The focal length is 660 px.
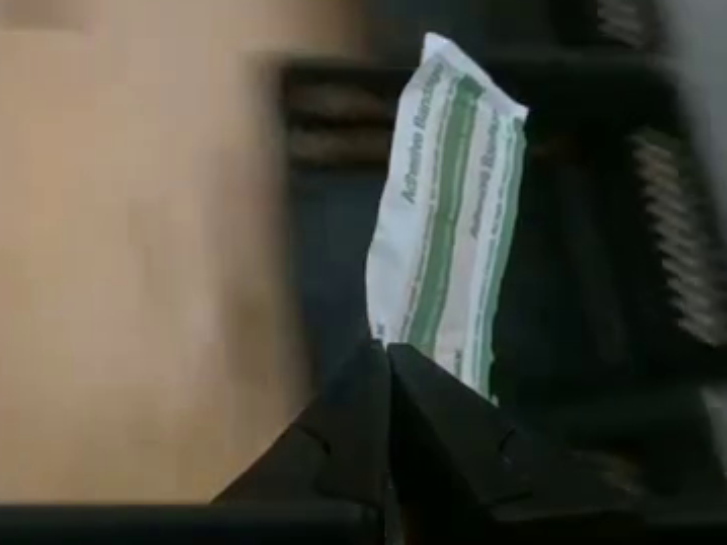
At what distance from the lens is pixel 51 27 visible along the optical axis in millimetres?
218

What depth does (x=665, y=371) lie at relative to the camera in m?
0.24

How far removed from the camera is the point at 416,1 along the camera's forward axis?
0.898 ft

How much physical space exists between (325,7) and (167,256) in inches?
4.71

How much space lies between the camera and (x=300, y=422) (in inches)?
3.00

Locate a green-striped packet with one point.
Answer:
(446, 221)

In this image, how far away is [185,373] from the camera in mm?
207

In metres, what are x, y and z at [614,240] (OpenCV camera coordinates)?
(0.097, -0.013, 0.262)

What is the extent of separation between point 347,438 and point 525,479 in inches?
0.74

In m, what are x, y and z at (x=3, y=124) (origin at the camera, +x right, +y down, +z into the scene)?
(-0.117, -0.048, 0.205)

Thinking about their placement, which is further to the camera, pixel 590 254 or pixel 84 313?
pixel 590 254

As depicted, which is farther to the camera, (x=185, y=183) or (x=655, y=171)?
(x=655, y=171)

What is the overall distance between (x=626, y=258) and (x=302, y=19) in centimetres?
15.5

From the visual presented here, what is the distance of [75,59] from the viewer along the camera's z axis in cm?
21.9

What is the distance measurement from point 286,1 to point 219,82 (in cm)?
4.6

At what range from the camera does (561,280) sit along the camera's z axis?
0.26 m

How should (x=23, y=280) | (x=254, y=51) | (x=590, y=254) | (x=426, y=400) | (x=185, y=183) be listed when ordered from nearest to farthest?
(x=426, y=400)
(x=23, y=280)
(x=185, y=183)
(x=254, y=51)
(x=590, y=254)

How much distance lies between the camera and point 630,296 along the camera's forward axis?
0.26 meters
